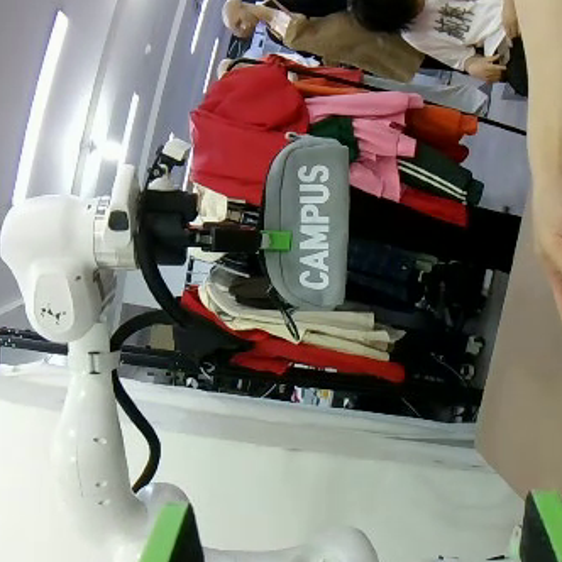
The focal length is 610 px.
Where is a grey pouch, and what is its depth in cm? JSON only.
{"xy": [307, 190], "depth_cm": 70.6}
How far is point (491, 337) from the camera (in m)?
3.059
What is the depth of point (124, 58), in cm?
394.4
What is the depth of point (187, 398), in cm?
221.4
